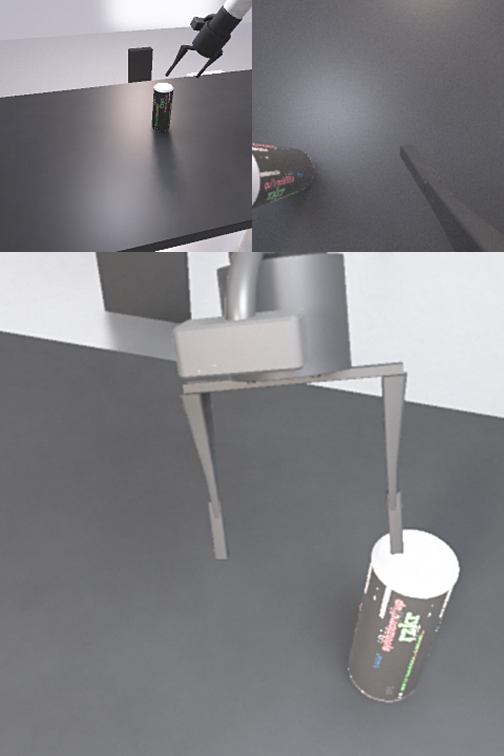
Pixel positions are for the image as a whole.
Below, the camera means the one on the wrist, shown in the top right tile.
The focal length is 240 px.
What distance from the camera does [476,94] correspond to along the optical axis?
272mm

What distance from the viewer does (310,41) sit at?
0.932 feet

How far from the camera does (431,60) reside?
27.8 cm

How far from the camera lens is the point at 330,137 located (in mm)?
269

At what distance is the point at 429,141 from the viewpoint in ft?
0.876

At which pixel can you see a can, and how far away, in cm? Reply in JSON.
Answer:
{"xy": [256, 175], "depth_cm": 13.5}

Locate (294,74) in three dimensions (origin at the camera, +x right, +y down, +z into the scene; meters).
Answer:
(-0.106, -0.064, 0.279)

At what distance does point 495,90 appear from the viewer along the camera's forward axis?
0.272m

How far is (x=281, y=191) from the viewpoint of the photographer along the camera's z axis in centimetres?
17.6

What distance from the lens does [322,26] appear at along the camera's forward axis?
0.286 meters

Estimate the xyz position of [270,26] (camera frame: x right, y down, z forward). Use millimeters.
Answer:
(-152, -140, 289)
